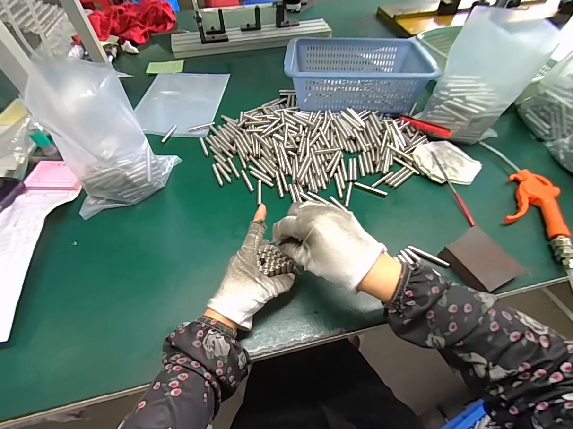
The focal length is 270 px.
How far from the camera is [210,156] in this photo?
54.9cm

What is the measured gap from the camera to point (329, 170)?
510 millimetres

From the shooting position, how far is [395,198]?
475 mm

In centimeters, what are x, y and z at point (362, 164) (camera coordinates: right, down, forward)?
(14.7, -9.7, 52.4)

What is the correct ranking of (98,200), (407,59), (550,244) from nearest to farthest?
1. (550,244)
2. (98,200)
3. (407,59)

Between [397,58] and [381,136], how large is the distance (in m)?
0.280

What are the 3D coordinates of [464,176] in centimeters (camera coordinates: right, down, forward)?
(32.9, -7.0, 50.2)

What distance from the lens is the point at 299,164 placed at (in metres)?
0.504

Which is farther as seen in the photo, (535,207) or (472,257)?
(535,207)

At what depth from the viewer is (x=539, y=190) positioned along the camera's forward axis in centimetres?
45.9

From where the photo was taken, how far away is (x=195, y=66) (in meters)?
0.820

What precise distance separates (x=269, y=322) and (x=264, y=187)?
237 millimetres

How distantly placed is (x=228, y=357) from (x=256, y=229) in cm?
14.6

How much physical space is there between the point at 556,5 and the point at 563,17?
0.195 feet

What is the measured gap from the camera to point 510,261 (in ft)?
1.205

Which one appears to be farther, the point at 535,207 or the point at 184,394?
the point at 535,207

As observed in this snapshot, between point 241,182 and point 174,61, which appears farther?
point 174,61

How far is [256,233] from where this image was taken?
1.127ft

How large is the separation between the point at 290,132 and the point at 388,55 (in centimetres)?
37.6

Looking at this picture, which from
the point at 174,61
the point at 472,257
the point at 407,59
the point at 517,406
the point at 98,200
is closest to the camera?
the point at 517,406

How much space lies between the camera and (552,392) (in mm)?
208

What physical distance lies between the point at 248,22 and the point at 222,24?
0.088 metres

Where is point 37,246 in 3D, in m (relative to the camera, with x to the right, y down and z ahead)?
(-0.368, 0.047, 0.402)
